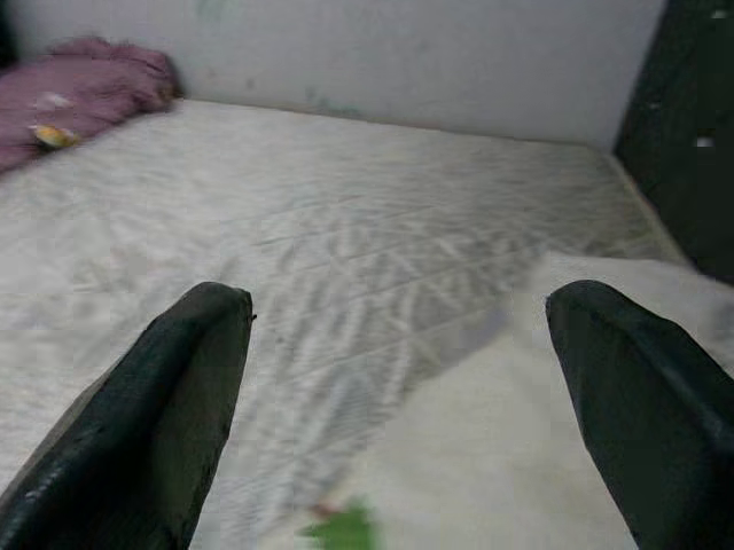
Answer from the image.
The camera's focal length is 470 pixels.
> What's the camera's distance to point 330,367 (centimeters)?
Approximately 53.5 cm
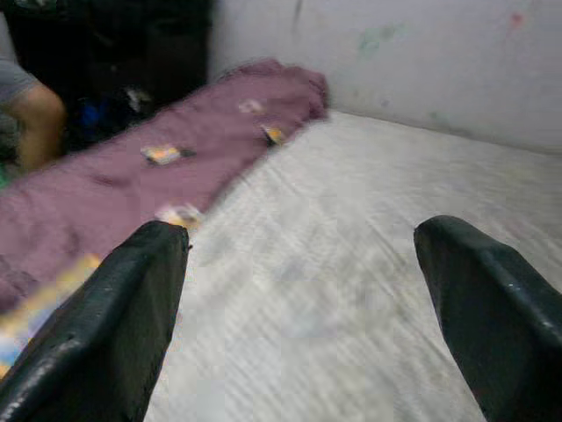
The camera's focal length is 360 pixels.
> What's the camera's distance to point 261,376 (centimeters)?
Approximately 43.4 cm
